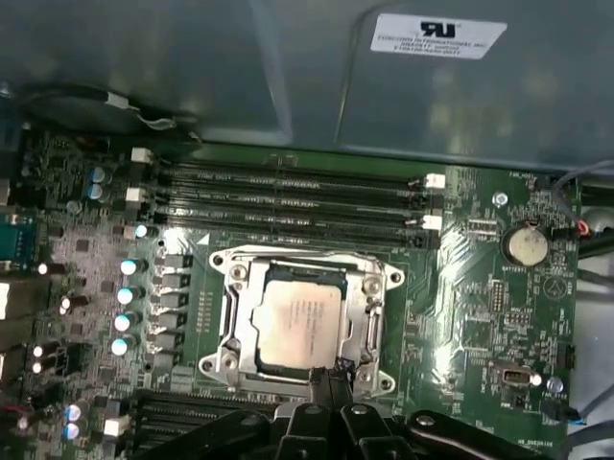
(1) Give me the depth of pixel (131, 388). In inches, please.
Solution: ~8.0 in
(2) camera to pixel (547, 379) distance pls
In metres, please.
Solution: ~0.199 m
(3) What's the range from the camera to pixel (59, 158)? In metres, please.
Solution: ~0.209 m
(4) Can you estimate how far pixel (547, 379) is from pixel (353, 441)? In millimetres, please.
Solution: ~158 mm
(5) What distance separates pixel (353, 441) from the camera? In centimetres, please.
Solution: ~9.5 cm
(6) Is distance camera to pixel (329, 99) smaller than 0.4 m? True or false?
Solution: true
